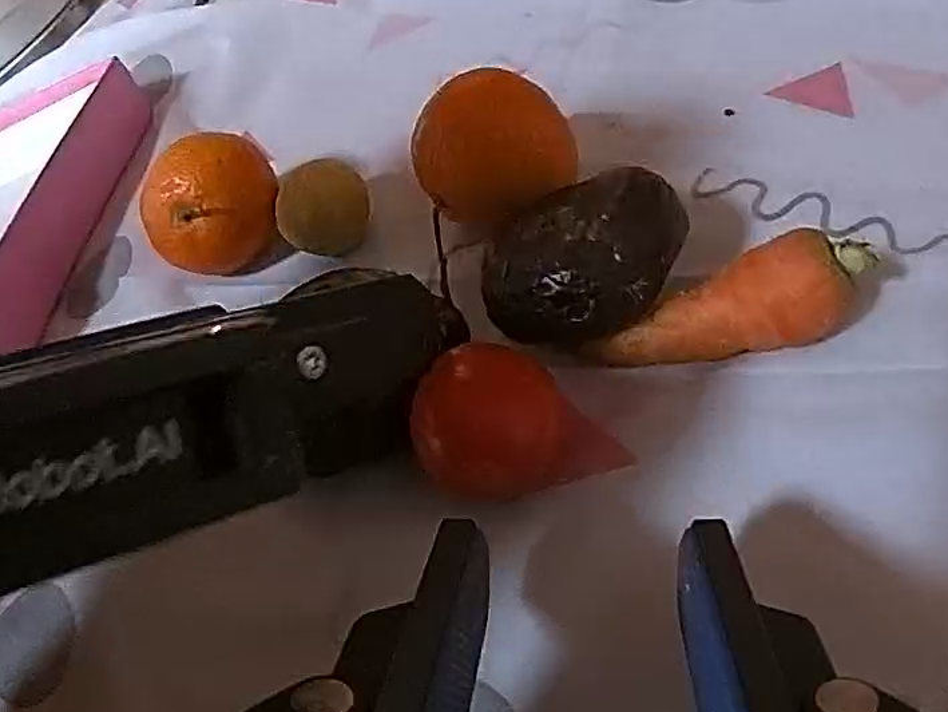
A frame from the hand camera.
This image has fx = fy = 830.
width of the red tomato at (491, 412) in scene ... 0.03 m
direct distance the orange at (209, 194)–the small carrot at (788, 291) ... 0.14 m
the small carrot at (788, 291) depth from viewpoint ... 0.15 m
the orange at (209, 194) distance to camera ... 0.20 m
